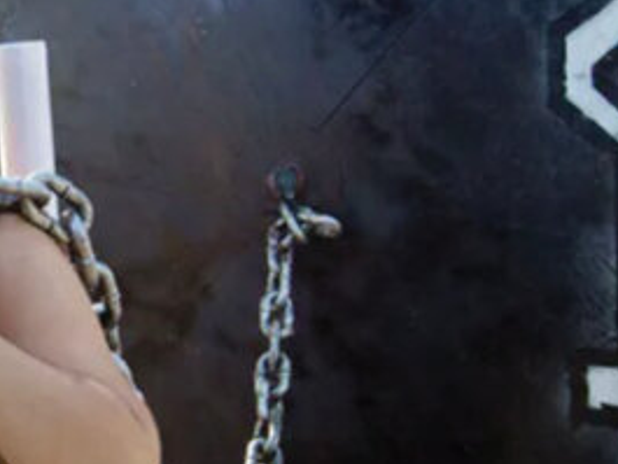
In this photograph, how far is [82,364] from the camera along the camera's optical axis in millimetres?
1646

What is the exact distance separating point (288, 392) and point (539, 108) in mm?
593

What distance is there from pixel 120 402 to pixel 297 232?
742mm

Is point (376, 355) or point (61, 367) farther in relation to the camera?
point (376, 355)

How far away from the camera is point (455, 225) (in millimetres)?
2321

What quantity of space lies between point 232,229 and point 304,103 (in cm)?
23

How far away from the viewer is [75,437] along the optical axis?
1.59 meters

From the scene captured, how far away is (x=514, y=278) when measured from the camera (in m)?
2.33

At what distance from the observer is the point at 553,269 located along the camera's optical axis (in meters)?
2.32

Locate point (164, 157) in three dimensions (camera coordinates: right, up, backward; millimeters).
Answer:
(-232, 120, -2444)

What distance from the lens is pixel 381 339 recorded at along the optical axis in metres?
2.36

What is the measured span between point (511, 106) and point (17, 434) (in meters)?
1.03

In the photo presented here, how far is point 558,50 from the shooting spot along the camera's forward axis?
2.30 m

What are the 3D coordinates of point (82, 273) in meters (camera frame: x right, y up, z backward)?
(-0.26, -0.05, -1.76)

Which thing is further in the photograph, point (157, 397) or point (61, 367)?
point (157, 397)

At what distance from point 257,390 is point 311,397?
0.10 metres

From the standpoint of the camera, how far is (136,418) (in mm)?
1662

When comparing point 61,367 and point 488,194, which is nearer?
point 61,367

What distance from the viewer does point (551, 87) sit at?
2.30 meters

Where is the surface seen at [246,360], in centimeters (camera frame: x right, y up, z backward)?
(-10, -20, -243)

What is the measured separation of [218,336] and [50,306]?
776 mm
